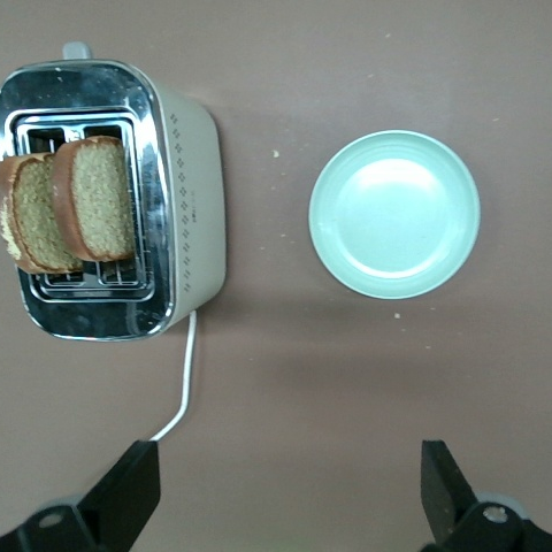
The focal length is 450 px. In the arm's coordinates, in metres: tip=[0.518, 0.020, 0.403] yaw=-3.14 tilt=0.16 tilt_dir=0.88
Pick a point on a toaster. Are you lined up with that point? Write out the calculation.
Toaster: at (77, 97)
Going straight down, the gripper lands at: (344, 263)
Gap right in the image: about -0.218 m
Gap up in the image: about 0.173 m
Image right, in the arm's axes = (cos(yaw), sin(yaw)) = (cos(-3.14), sin(-3.14)) = (-1.000, -0.002)
Image up, in the arm's axes = (-sin(yaw), cos(yaw)) = (0.002, -1.000)
Move = gap right * image right + gap up * image up = -0.218 * (-1.000, -0.002) + 0.173 * (0.002, -1.000) = (0.218, -0.173) m
New position = tip + move = (0.518, 0.020) + (0.218, -0.173) = (0.736, -0.153) m
Length of the move = sqrt(0.218^2 + (-0.173)^2) = 0.278 m
Lined up (within 0.02 m)? 0.278 >= 0.02, so no
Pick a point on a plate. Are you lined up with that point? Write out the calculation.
Plate: at (393, 209)
Going straight down, the gripper lands at: (344, 263)
Gap right in the image: about 0.060 m
Gap up in the image: about 0.066 m
Image right, in the arm's axes = (cos(yaw), sin(yaw)) = (cos(-3.14), sin(-3.14)) = (-1.000, -0.002)
Image up, in the arm's axes = (-sin(yaw), cos(yaw)) = (0.002, -1.000)
Move = gap right * image right + gap up * image up = 0.060 * (-1.000, -0.002) + 0.066 * (0.002, -1.000) = (-0.060, -0.066) m
New position = tip + move = (0.518, 0.020) + (-0.060, -0.066) = (0.458, -0.046) m
Length of the move = sqrt((-0.060)^2 + (-0.066)^2) = 0.089 m
Lined up (within 0.02 m)? 0.089 >= 0.02, so no
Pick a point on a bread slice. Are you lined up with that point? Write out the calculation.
Bread slice: at (23, 189)
Going straight down, the gripper lands at: (344, 263)
Gap right in the image: about -0.253 m
Gap up in the image: about 0.097 m
Image right, in the arm's axes = (cos(yaw), sin(yaw)) = (cos(-3.14), sin(-3.14)) = (-1.000, -0.002)
Image up, in the arm's axes = (-sin(yaw), cos(yaw)) = (0.002, -1.000)
Move = gap right * image right + gap up * image up = -0.253 * (-1.000, -0.002) + 0.097 * (0.002, -1.000) = (0.253, -0.096) m
New position = tip + move = (0.518, 0.020) + (0.253, -0.096) = (0.771, -0.076) m
Length of the move = sqrt(0.253^2 + (-0.096)^2) = 0.271 m
Lined up (within 0.02 m)? 0.271 >= 0.02, so no
